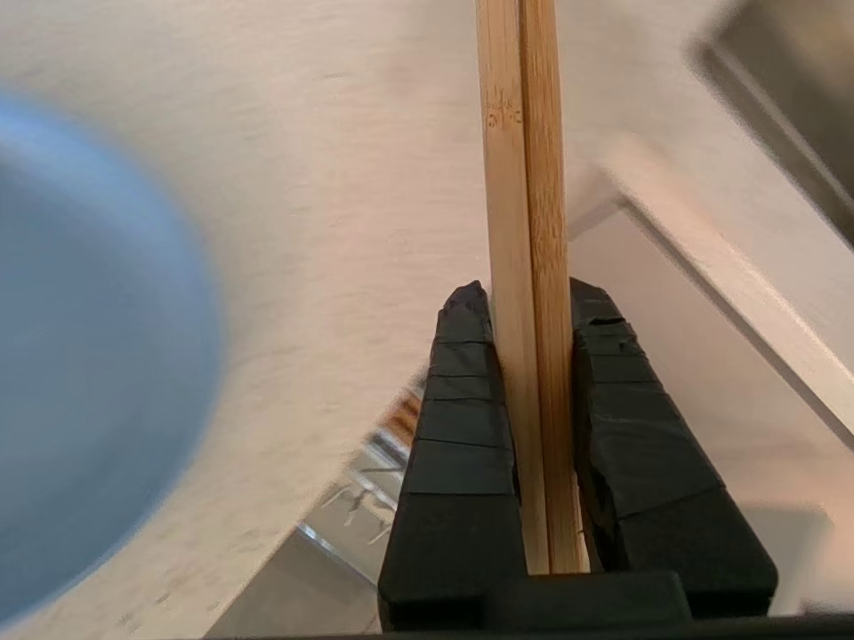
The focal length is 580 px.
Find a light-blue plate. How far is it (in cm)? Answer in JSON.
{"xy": [28, 372], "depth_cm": 22.1}
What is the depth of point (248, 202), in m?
0.273
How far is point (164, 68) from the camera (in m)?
0.272
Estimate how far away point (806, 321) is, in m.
0.417
